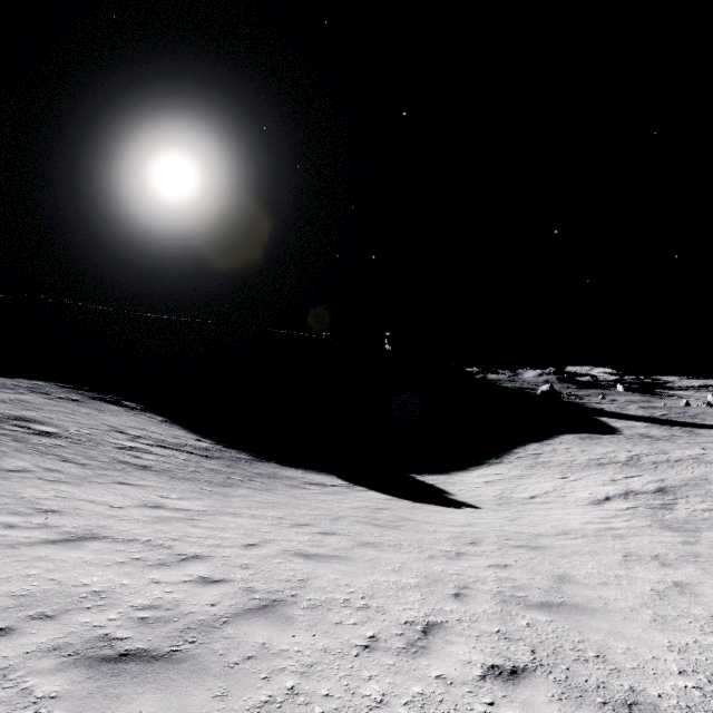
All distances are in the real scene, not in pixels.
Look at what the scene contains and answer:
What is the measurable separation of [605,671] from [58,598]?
6.49 m

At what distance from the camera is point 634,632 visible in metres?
5.03

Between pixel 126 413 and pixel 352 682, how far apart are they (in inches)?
1094

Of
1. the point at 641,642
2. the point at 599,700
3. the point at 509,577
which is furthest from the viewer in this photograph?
the point at 509,577

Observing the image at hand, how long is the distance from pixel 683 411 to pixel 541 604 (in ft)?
229

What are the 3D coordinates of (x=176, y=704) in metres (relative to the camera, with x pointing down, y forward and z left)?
(2.94, 3.01, 1.52)

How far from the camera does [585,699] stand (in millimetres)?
3543

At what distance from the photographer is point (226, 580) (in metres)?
5.45

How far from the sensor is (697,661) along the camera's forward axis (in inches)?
171

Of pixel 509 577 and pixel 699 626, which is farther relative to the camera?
pixel 509 577

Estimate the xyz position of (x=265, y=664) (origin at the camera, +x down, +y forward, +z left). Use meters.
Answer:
(3.17, 3.67, 0.93)

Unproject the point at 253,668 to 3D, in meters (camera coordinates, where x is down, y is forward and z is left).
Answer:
(3.13, 3.57, 1.03)

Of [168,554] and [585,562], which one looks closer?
[168,554]

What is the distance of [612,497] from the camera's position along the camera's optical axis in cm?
1702

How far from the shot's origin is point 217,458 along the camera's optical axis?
2005 centimetres

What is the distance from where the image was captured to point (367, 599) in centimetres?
540

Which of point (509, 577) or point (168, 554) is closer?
point (168, 554)

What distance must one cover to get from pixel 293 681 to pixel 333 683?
1.28 ft

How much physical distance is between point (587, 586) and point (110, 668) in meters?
7.66

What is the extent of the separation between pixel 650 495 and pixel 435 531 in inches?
516

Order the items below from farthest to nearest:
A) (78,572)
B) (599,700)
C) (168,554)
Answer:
(168,554) → (78,572) → (599,700)

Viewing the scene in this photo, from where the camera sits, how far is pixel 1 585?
4.48 meters

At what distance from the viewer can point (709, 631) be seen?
16.7 feet
